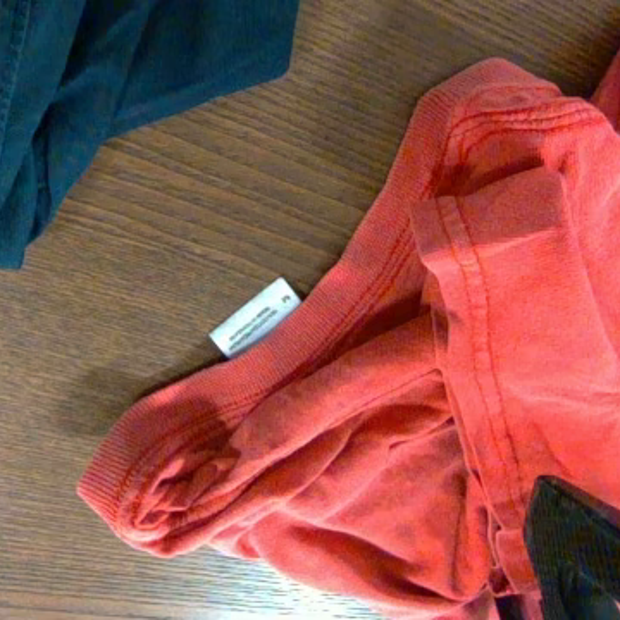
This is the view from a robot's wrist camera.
What is the separation between the fingertips and the dark blue garment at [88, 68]? Tell me briefly.
Approximately 11.7cm.
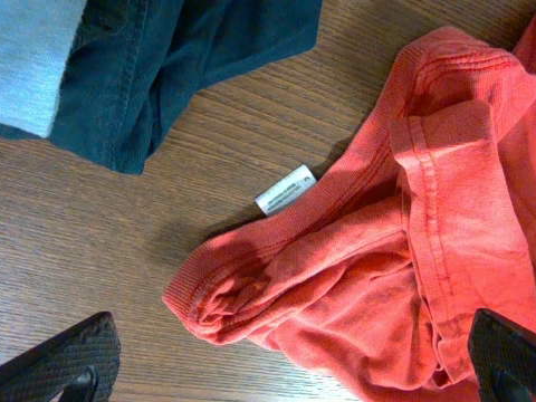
What is the separation between the fingertips and the light blue-grey fabric at [3, 37]? Tell me briefly.
Approximately 11.2cm.
